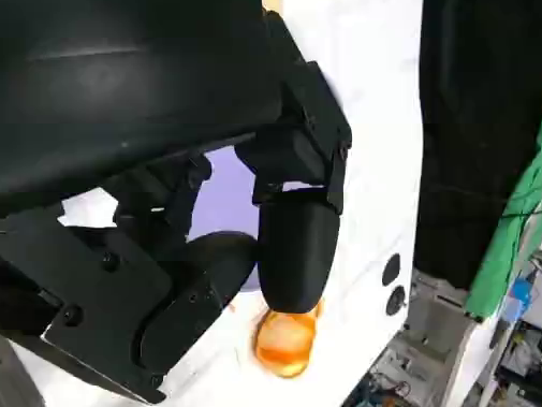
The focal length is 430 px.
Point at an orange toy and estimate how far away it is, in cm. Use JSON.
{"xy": [287, 342], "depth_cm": 43.8}
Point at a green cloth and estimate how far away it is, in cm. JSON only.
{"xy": [541, 150], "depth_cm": 83.5}
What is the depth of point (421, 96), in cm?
91.8
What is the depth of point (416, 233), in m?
1.08
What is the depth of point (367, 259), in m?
0.60
